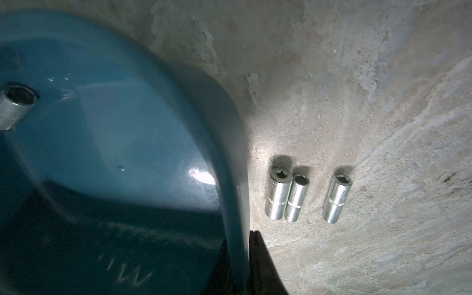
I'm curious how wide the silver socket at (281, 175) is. The width of the silver socket at (281, 175) is 0.018 meters.
